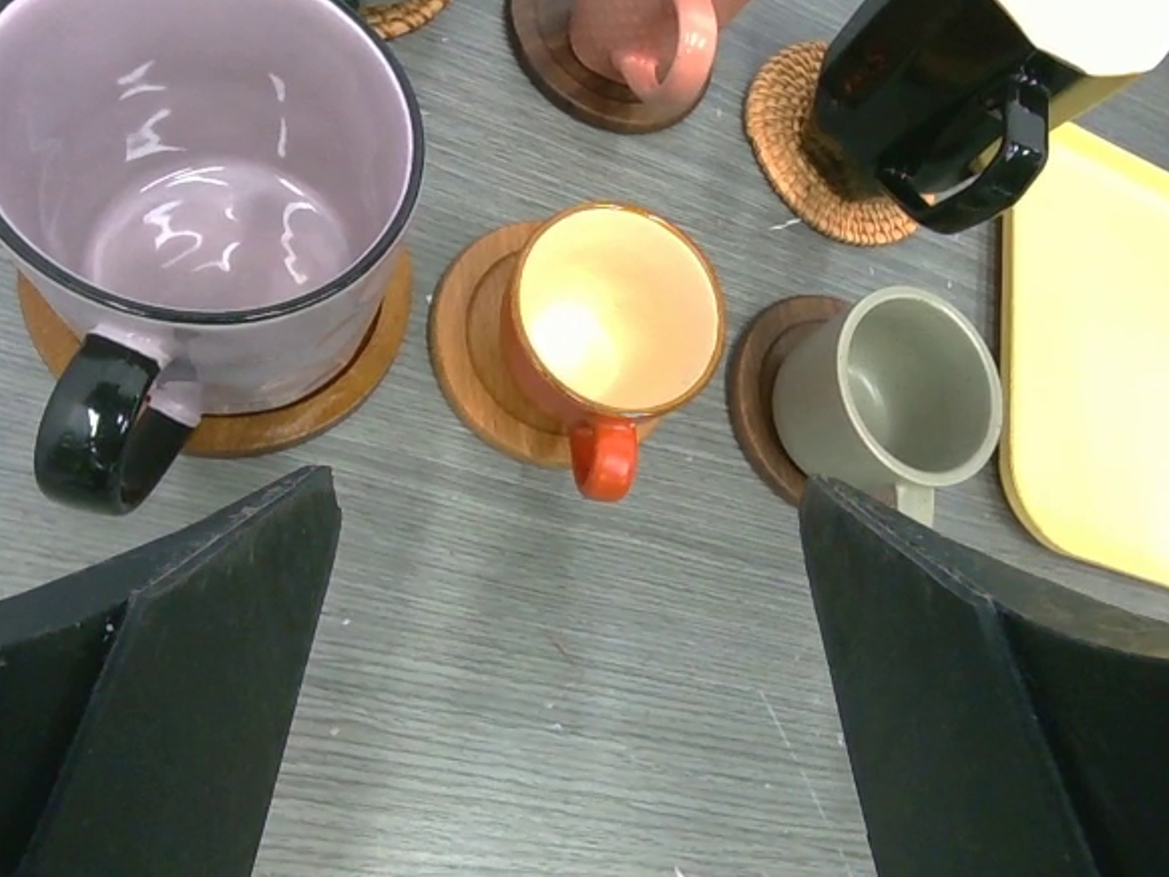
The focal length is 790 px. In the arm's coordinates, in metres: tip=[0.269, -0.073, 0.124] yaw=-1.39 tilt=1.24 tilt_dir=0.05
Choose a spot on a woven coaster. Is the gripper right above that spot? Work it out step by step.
Woven coaster: pixel (398, 25)
Where the gripper would land: (445, 559)
Gap right in the picture ~ -0.031 m
Gap up in the picture ~ 0.190 m
Picture right, in the arm's axes = (cos(yaw), sin(yaw)) = (cos(-1.39), sin(-1.39)) = (0.180, -0.984)
Picture up, in the arm's axes = (-sin(yaw), cos(yaw)) = (0.984, 0.180)
Move = gap right * picture right + gap up * picture up = -0.031 * (0.180, -0.984) + 0.190 * (0.984, 0.180) = (0.181, 0.065) m
Goal = tip + move = (0.269, -0.073) + (0.181, 0.065) = (0.450, -0.008) m
Distance to move = sqrt(0.181**2 + 0.065**2) = 0.192 m
Lined up (within 0.02 m)? 0.192 >= 0.02, so no
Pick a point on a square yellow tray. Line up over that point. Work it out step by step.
Square yellow tray: pixel (1111, 243)
Where the gripper would land: (445, 559)
Gap right in the picture ~ 0.325 m
Gap up in the picture ~ 0.172 m
Picture right, in the arm's axes = (cos(yaw), sin(yaw)) = (cos(-1.39), sin(-1.39)) = (0.180, -0.984)
Picture up, in the arm's axes = (-sin(yaw), cos(yaw)) = (0.984, 0.180)
Move = gap right * picture right + gap up * picture up = 0.325 * (0.180, -0.984) + 0.172 * (0.984, 0.180) = (0.228, -0.289) m
Goal = tip + move = (0.269, -0.073) + (0.228, -0.289) = (0.497, -0.362) m
Distance to move = sqrt(0.228**2 + (-0.289)**2) = 0.368 m
Lined up before the move (within 0.02 m)? 0.368 >= 0.02, so no
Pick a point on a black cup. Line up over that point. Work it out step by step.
Black cup: pixel (932, 79)
Where the gripper would land: (445, 559)
Gap right in the picture ~ 0.135 m
Gap up in the picture ~ 0.153 m
Picture right, in the arm's axes = (cos(yaw), sin(yaw)) = (cos(-1.39), sin(-1.39)) = (0.180, -0.984)
Picture up, in the arm's axes = (-sin(yaw), cos(yaw)) = (0.984, 0.180)
Move = gap right * picture right + gap up * picture up = 0.135 * (0.180, -0.984) + 0.153 * (0.984, 0.180) = (0.175, -0.105) m
Goal = tip + move = (0.269, -0.073) + (0.175, -0.105) = (0.444, -0.178) m
Distance to move = sqrt(0.175**2 + (-0.105)**2) = 0.204 m
Lined up before the move (within 0.02 m)? 0.204 >= 0.02, so no
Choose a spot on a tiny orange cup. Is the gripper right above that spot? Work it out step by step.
Tiny orange cup: pixel (611, 304)
Where the gripper would land: (445, 559)
Gap right in the picture ~ 0.029 m
Gap up in the picture ~ 0.065 m
Picture right, in the arm's axes = (cos(yaw), sin(yaw)) = (cos(-1.39), sin(-1.39)) = (0.180, -0.984)
Picture up, in the arm's axes = (-sin(yaw), cos(yaw)) = (0.984, 0.180)
Move = gap right * picture right + gap up * picture up = 0.029 * (0.180, -0.984) + 0.065 * (0.984, 0.180) = (0.069, -0.017) m
Goal = tip + move = (0.269, -0.073) + (0.069, -0.017) = (0.338, -0.090) m
Distance to move = sqrt(0.069**2 + (-0.017)**2) = 0.071 m
Lined up (within 0.02 m)? 0.071 >= 0.02, so no
